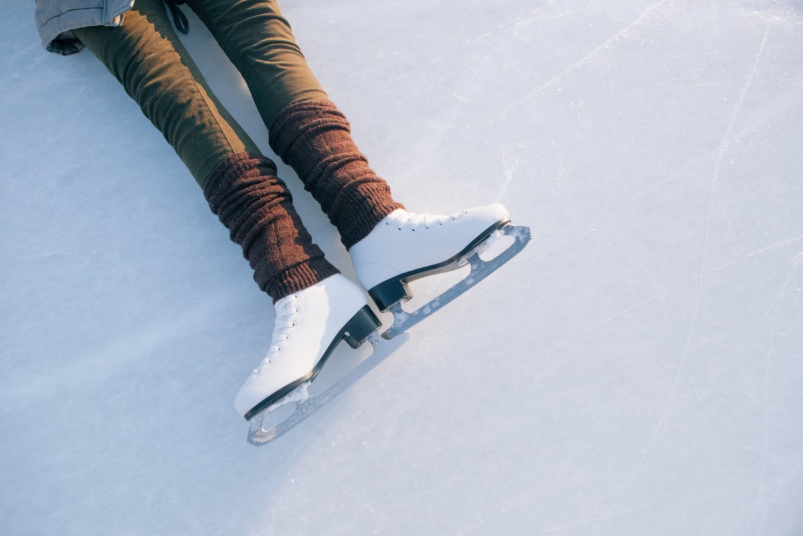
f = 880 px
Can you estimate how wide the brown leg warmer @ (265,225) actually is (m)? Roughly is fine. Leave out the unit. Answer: 0.1
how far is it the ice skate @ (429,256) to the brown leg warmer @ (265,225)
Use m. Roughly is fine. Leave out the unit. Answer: 0.2
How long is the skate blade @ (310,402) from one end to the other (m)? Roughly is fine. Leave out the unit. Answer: 0.3
